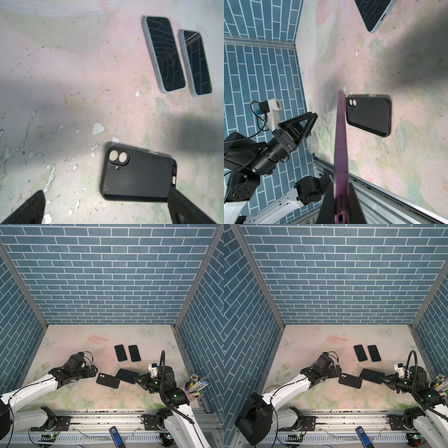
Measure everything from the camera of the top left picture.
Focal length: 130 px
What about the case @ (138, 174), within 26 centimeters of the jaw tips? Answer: yes
